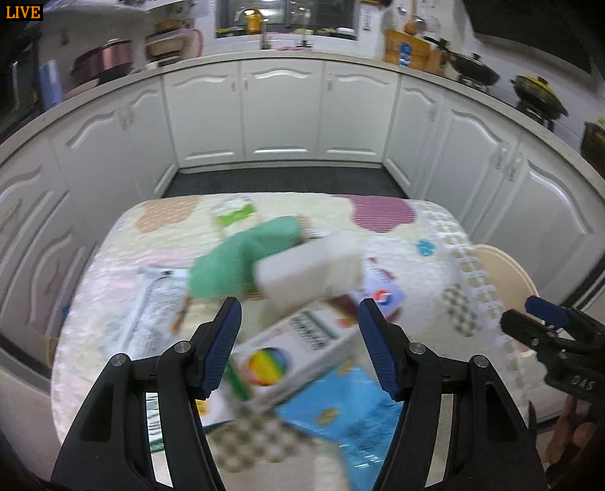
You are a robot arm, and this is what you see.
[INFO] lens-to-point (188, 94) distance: 100.0 cm
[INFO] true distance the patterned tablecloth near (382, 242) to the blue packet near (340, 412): 21.6 cm
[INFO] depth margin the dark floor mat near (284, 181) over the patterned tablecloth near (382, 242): 103.7 cm
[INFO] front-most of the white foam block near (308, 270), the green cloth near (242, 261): the white foam block
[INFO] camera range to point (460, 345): 19.2 cm
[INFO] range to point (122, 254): 25.8 cm
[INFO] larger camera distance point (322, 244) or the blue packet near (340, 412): point (322, 244)
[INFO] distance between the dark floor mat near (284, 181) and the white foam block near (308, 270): 122.2 cm
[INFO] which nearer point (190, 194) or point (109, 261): point (109, 261)
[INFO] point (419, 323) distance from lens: 21.4 cm
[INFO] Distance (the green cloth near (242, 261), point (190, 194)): 119.8 cm
